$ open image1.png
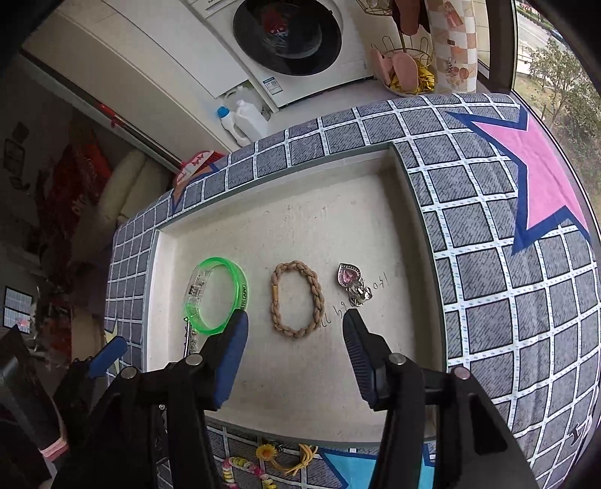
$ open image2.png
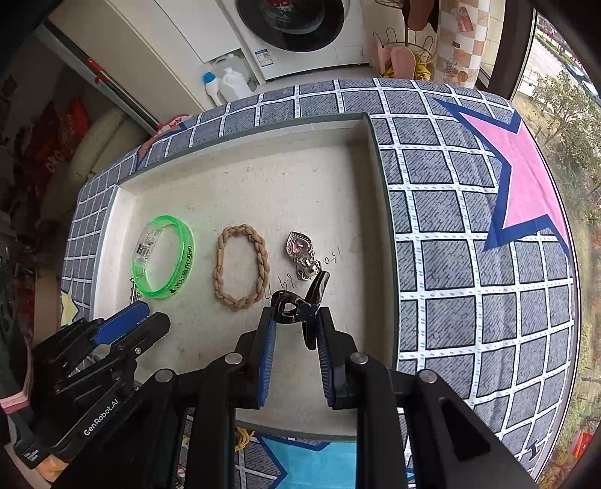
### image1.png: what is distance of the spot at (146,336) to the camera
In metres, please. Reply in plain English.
I'd estimate 0.222 m.

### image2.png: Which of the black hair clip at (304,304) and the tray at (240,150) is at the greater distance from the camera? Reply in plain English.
That's the tray.

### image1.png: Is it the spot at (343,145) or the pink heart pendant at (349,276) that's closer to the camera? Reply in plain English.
That's the pink heart pendant at (349,276).

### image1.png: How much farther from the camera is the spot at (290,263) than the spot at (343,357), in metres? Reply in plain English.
The gap is 0.035 m.

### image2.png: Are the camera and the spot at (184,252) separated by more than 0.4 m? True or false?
False.

